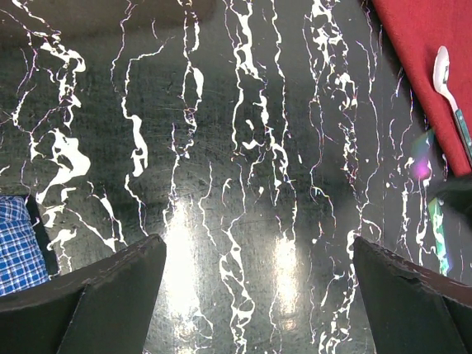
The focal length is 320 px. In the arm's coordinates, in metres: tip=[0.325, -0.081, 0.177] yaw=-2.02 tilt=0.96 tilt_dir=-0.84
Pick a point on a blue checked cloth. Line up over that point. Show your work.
Blue checked cloth: at (22, 266)
Going straight down, the gripper lands at: (176, 220)
Gap right in the image ≈ -0.110 m
Gap up in the image ≈ -0.025 m
Image right, in the arm's axes = (cos(yaw), sin(yaw)) = (cos(-2.02), sin(-2.02)) = (-0.434, -0.901)
Image up, in the arm's axes = (-sin(yaw), cos(yaw)) = (0.901, -0.434)
Move = gap right × image right + gap up × image up = -0.110 × (-0.434, -0.901) + (-0.025) × (0.901, -0.434) = (0.025, 0.110) m
Goal = tip + move = (0.325, -0.081) + (0.025, 0.110) = (0.350, 0.029) m
Length of the move = √(0.025² + 0.110²) = 0.113 m
Lined up already (within 0.02 m)? 0.113 ≥ 0.02, so no
